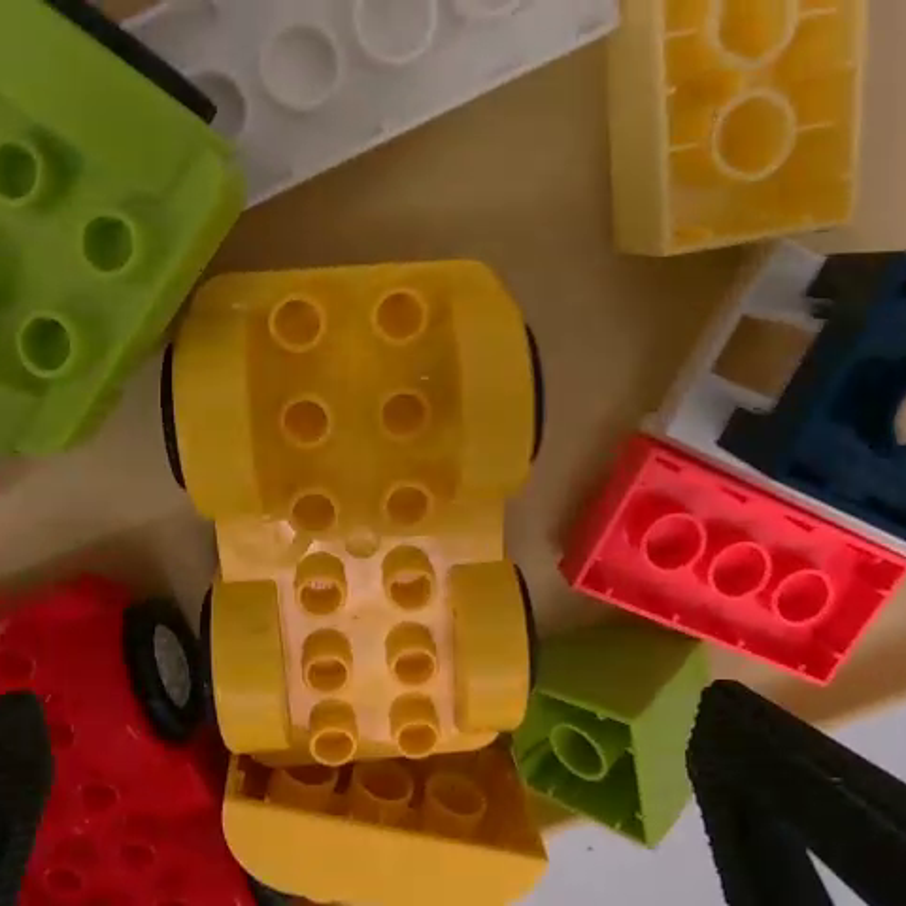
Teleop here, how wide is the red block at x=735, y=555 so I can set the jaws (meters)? Approximately 0.032m.
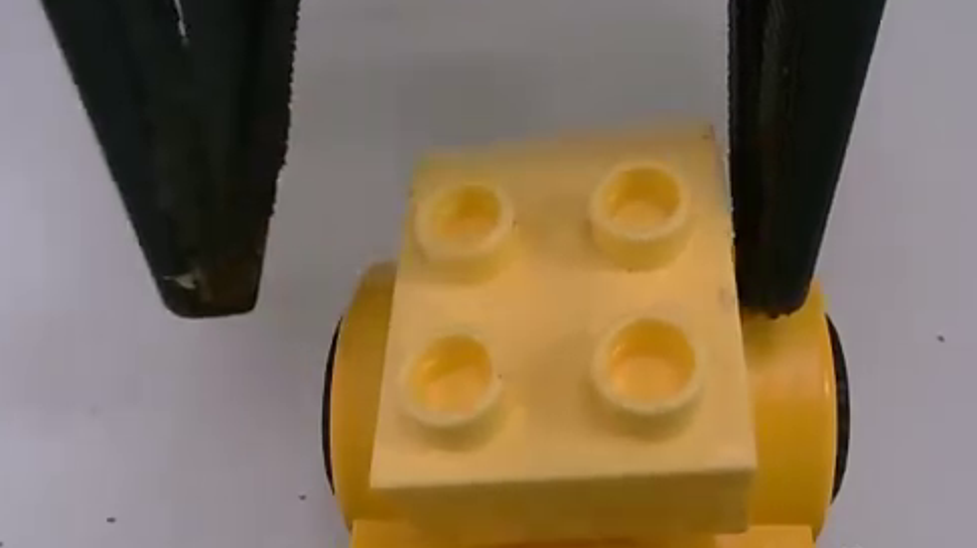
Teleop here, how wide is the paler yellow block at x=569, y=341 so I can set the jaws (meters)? Approximately 0.032m.
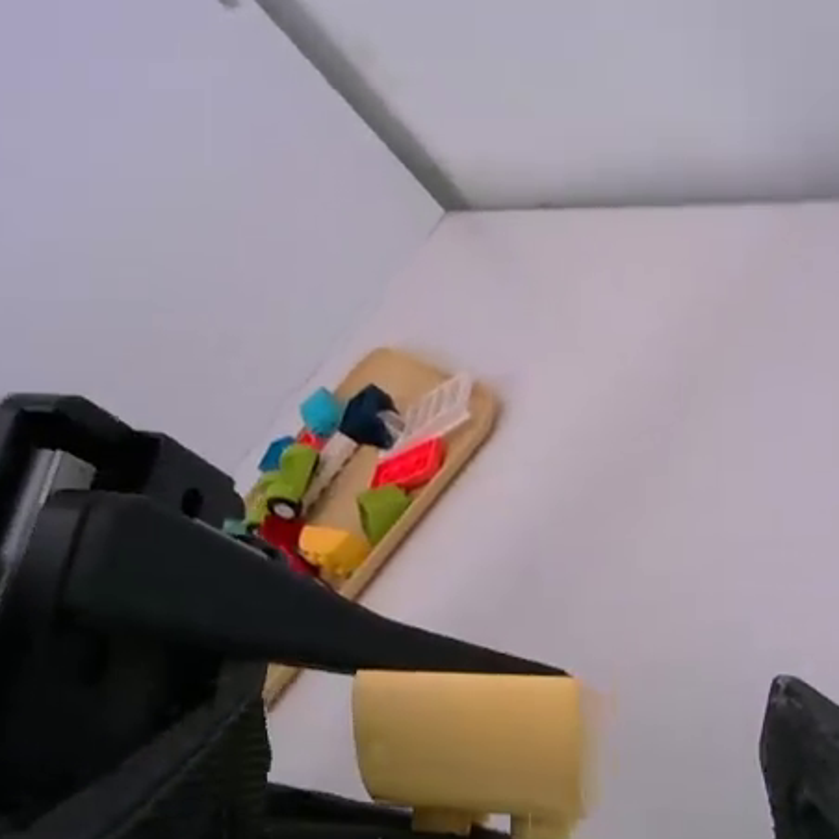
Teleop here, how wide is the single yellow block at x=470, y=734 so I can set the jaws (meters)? Approximately 0.033m.
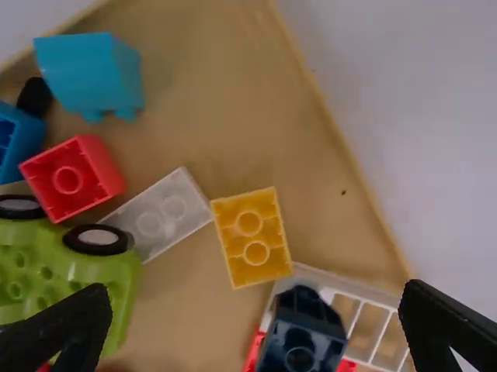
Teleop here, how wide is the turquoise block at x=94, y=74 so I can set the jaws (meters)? Approximately 0.042m.
